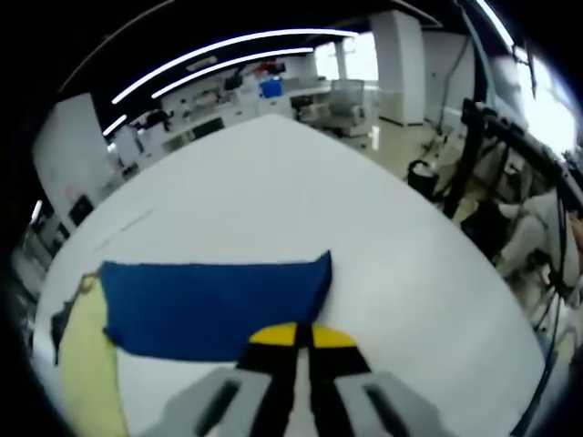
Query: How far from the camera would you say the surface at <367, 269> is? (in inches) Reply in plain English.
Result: Roughly 6.5in from the viewpoint.
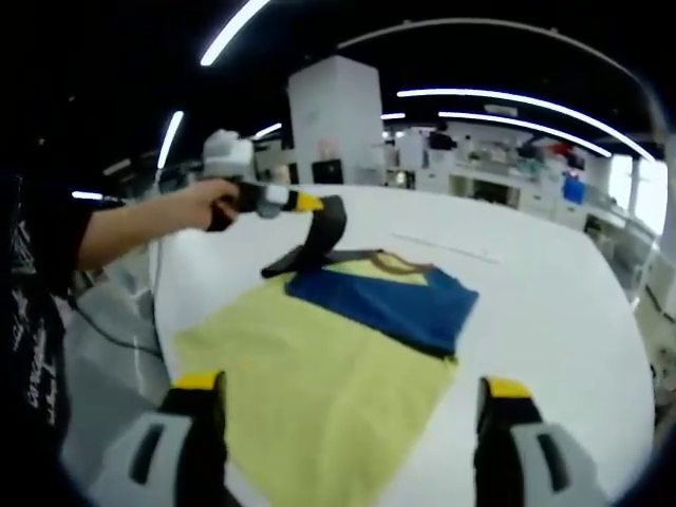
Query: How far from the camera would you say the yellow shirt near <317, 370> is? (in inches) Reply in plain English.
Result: Roughly 9.6in from the viewpoint.
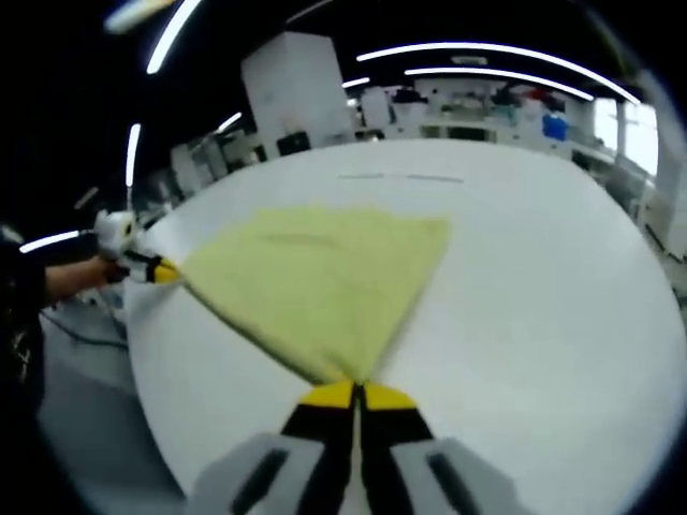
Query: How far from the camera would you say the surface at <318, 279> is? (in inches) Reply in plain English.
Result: Roughly 8.3in from the viewpoint.
